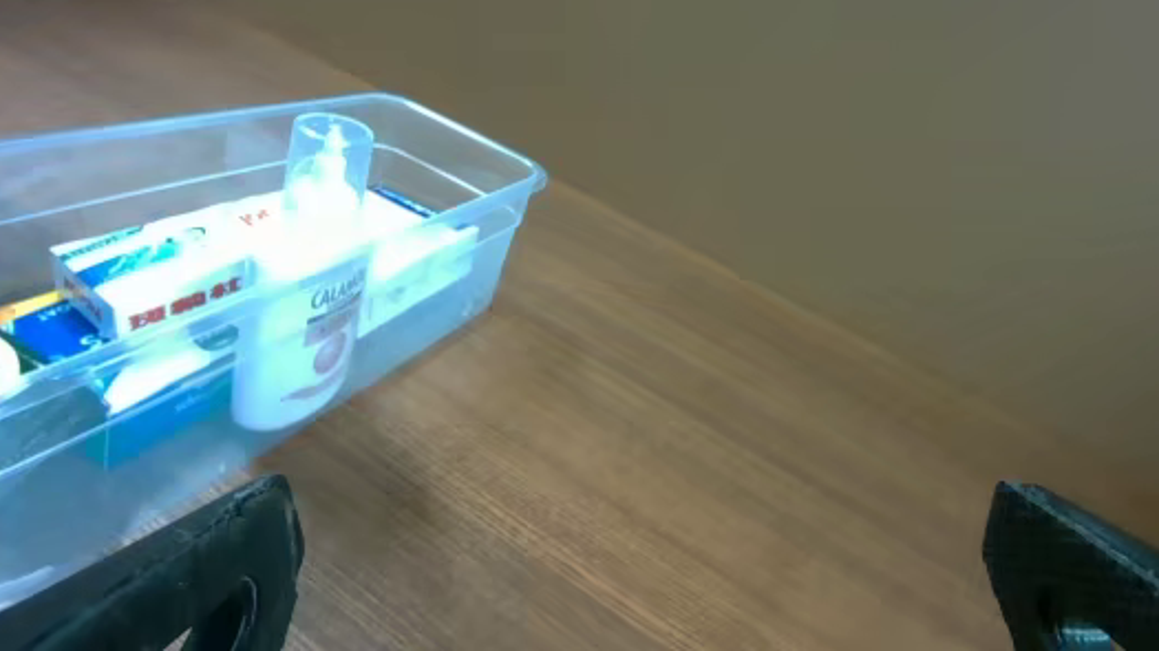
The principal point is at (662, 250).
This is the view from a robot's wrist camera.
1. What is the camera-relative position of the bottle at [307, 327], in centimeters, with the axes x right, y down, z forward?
(-14.4, 3.1, 29.0)
